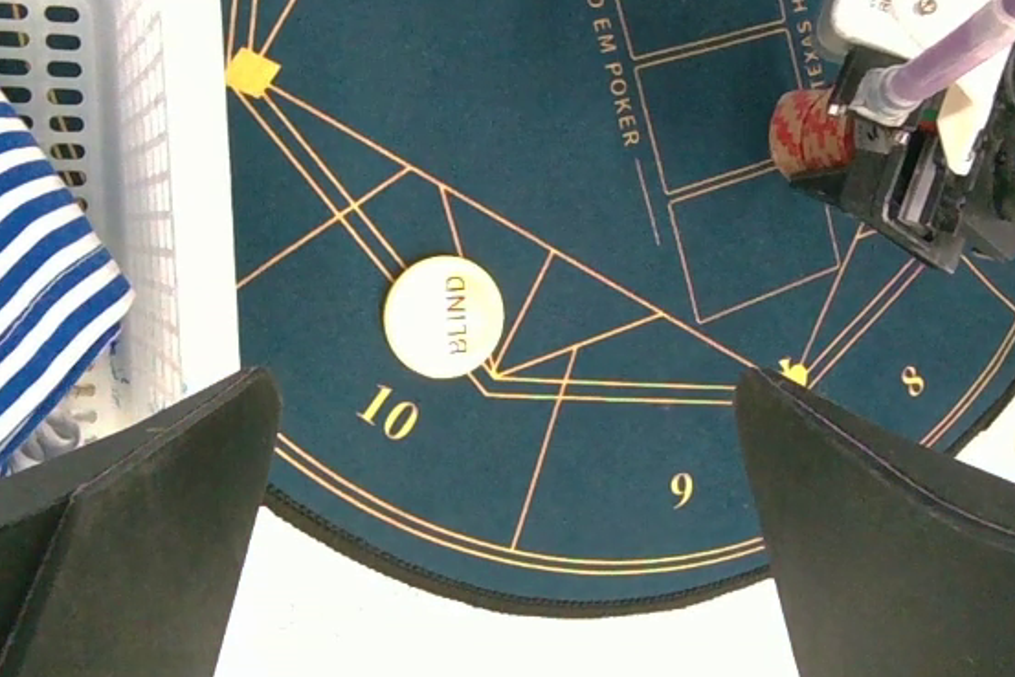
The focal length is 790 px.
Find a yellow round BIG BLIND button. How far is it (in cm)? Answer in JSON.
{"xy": [445, 314], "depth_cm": 32.6}
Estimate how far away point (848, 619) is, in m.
0.100
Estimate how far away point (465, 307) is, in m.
0.329
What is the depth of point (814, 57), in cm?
39.1
